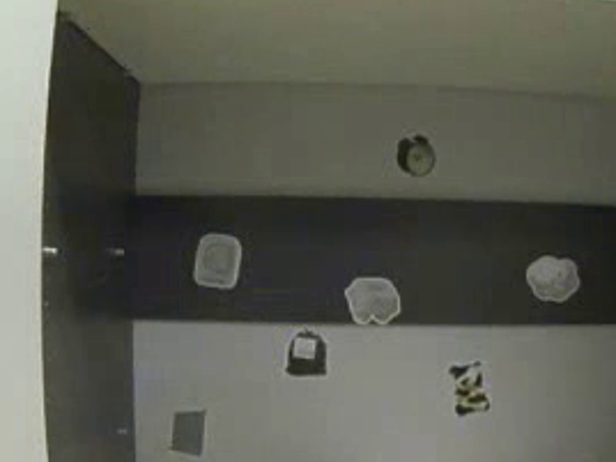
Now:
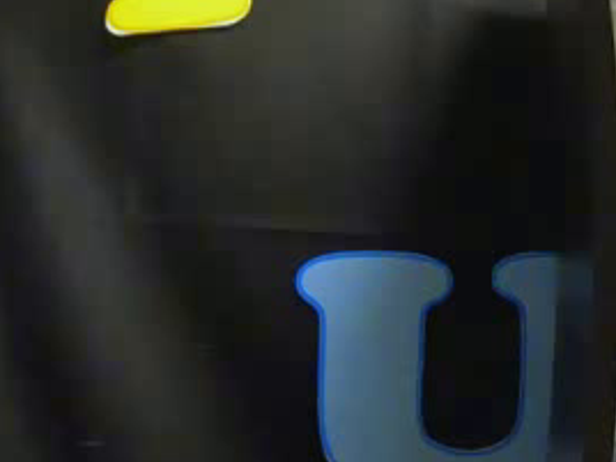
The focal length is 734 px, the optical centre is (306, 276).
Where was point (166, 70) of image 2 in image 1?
out of view
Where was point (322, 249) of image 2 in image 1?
out of view
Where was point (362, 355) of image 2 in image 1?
out of view
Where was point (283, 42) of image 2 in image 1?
out of view
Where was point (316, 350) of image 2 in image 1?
out of view
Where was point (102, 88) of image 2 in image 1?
out of view
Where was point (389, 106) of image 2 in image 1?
out of view
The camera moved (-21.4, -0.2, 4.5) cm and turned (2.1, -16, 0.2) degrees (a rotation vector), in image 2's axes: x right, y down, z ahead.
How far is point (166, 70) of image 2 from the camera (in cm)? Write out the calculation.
Match in image 1: out of view, so can't triangulate
Depth by eye ≈ 81.9 cm
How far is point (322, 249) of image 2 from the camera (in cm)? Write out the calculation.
Match in image 1: out of view, so can't triangulate
Depth by eye ≈ 79.4 cm
